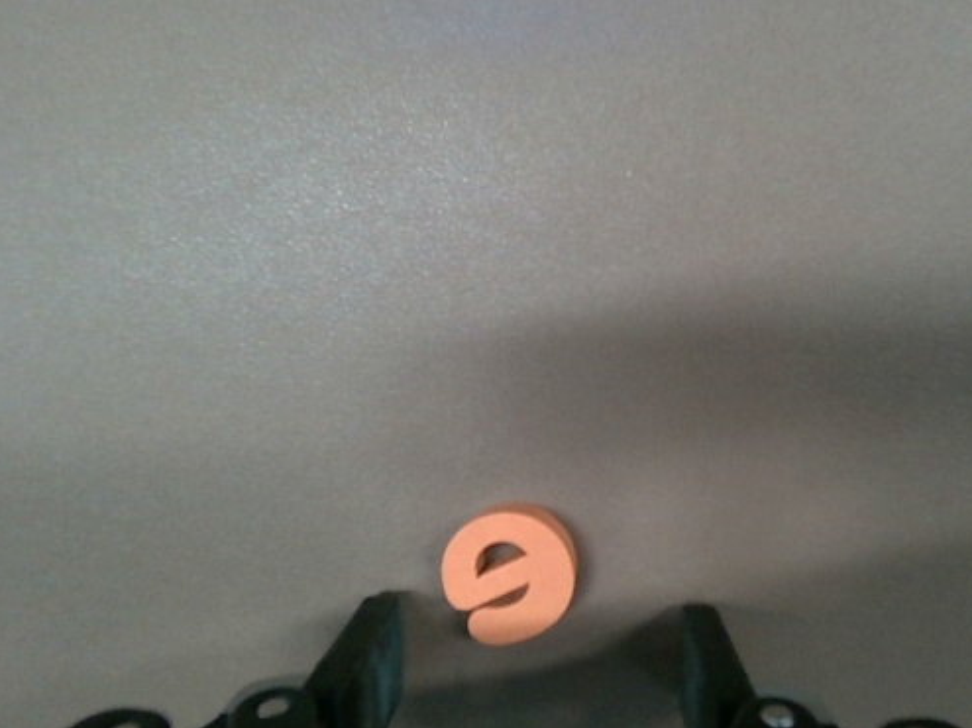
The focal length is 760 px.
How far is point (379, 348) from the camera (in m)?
0.148
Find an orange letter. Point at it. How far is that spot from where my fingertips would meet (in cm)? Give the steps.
Where the fingertips would meet: pixel (544, 638), depth ≈ 16.4 cm
Orange letter: pixel (517, 595), depth ≈ 14.6 cm
Forward = object depth - fingertip depth = 14.6 - 16.4 = -1.8 cm
Right of the fingertips ≈ -0.4 cm
Down from the fingertips ≈ -1.5 cm
Total distance = √(forward² + right² + down²) = √((-1.8)² + (-0.4)² + (-1.5)²) = 2.4 cm
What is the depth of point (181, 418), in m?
0.152
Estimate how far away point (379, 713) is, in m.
0.142
